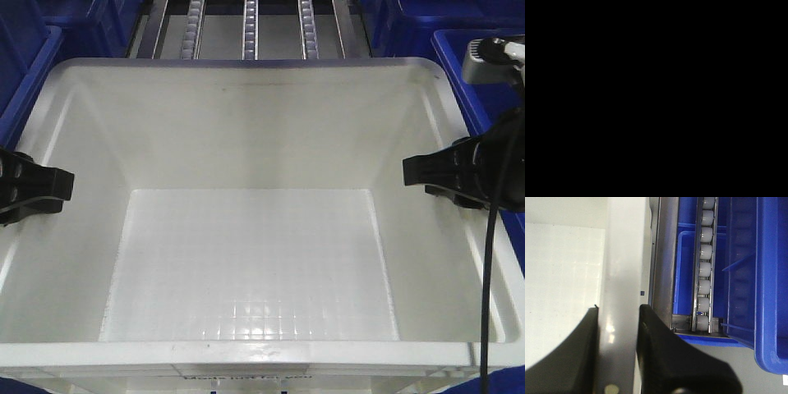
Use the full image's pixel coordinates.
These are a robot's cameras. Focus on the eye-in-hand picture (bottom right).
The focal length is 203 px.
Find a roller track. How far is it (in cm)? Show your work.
Location: (704, 271)
Endpoints: (694, 264), (714, 264)
Span in the image = 714 - 694 = 20 px
Physical span ≈ 3.9 cm
Depth = focal length · physical span / span in the image = 203 · 3.9 / 20 = 39.6 cm
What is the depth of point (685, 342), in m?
0.083
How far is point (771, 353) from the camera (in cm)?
20.7
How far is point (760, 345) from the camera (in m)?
0.208
